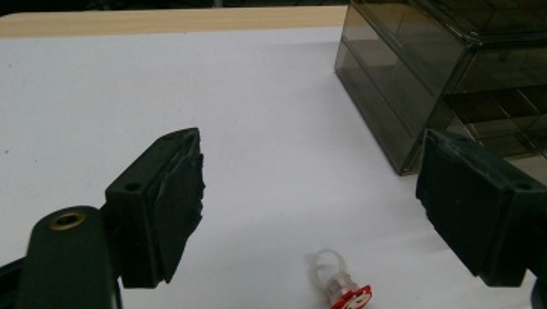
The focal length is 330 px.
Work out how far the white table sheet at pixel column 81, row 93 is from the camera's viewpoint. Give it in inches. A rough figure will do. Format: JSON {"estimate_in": 11}
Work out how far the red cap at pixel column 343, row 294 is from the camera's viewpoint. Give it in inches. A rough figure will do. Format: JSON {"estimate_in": 6}
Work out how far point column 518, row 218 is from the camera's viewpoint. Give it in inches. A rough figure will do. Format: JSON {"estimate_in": 3}
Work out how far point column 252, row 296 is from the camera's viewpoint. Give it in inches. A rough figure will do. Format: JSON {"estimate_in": 7}
